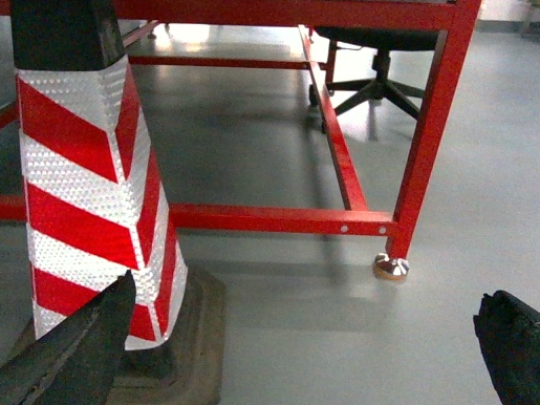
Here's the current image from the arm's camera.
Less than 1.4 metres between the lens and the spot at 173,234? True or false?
true
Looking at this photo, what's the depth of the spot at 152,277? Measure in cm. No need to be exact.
59 centimetres
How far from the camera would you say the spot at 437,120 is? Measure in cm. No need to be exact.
75 centimetres
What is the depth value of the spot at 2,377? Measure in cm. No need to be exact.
7 centimetres
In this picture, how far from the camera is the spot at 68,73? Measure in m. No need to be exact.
0.46 metres
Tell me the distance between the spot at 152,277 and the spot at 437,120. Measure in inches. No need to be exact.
22 inches
